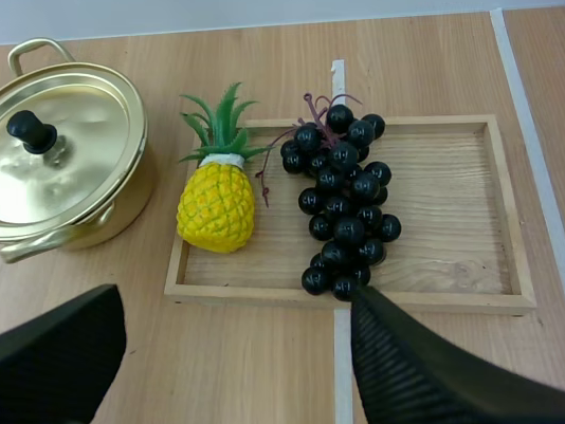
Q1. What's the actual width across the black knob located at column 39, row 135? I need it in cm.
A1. 2.3 cm

